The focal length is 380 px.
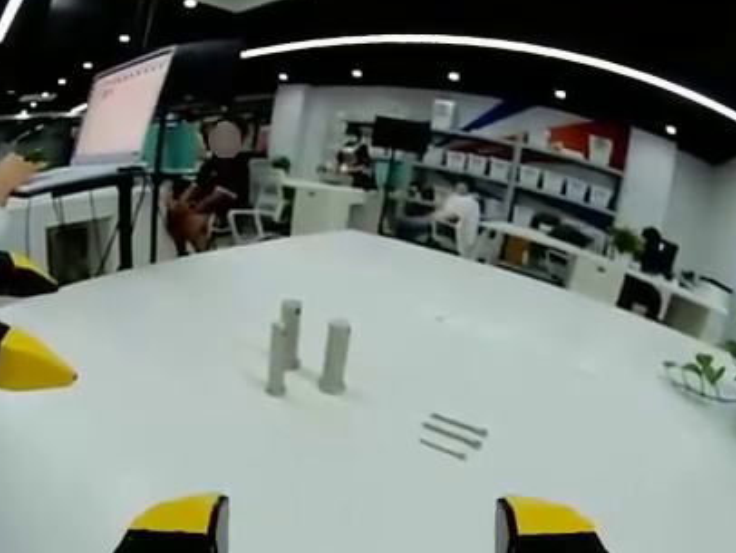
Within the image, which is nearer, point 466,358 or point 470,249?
point 466,358

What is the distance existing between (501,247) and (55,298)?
4.98 metres

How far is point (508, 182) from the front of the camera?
5011mm

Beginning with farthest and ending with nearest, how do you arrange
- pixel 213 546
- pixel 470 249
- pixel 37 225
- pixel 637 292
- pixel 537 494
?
pixel 470 249
pixel 637 292
pixel 37 225
pixel 537 494
pixel 213 546

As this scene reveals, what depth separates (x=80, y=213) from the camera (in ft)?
5.21

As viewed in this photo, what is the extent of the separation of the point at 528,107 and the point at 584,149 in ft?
3.32

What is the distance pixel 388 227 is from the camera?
15.333 feet

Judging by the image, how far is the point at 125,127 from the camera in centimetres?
61.4

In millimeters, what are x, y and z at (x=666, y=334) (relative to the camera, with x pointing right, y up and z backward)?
(822, -121, -813)

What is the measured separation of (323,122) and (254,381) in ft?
21.35

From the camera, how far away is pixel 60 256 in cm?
161.3

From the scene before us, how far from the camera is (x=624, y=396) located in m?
0.41

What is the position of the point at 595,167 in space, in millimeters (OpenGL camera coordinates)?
(3094, 1583, -4460)

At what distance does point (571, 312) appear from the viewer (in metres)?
0.78

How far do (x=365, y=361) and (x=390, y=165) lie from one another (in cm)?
397.4

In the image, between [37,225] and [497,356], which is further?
[37,225]

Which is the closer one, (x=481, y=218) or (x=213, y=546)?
(x=213, y=546)

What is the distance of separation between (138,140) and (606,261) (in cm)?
289.7

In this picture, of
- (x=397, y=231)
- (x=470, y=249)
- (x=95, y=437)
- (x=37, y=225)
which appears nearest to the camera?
(x=95, y=437)

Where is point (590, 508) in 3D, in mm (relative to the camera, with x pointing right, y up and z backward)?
(175, -168, -218)

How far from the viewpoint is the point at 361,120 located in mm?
5933

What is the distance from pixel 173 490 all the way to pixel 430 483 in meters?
0.17

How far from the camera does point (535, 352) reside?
1.656ft
